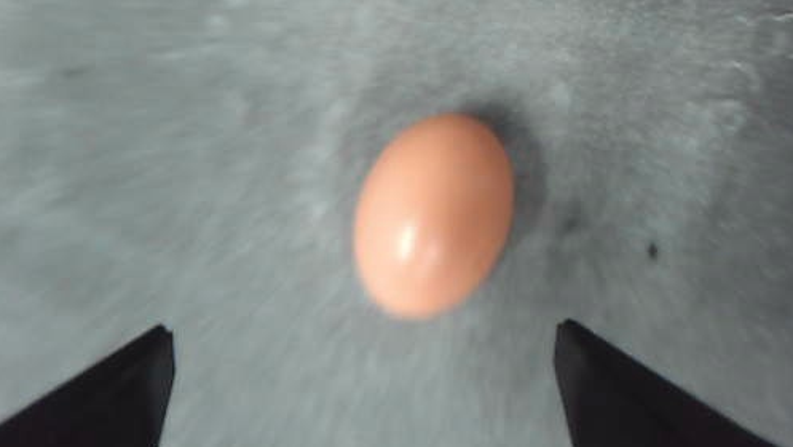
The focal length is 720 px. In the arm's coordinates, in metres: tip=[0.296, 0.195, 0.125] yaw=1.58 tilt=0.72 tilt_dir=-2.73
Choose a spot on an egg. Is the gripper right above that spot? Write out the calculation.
Egg: at (434, 214)
Where the gripper would land: (474, 363)
Gap right in the image: about -0.002 m
Gap up in the image: about 0.037 m
Image right, in the arm's axes = (cos(yaw), sin(yaw)) = (cos(1.58), sin(1.58)) = (-0.009, 1.000)
Image up, in the arm's axes = (-sin(yaw), cos(yaw)) = (-1.000, -0.009)
Move = gap right * image right + gap up * image up = -0.002 * (-0.009, 1.000) + 0.037 * (-1.000, -0.009) = (-0.037, -0.002) m
Target = tip + move = (0.296, 0.195) + (-0.037, -0.002) = (0.259, 0.193) m
Length of the move = sqrt((-0.037)^2 + (-0.002)^2) = 0.037 m
Lined up (within 0.02 m)? 0.037 >= 0.02, so no
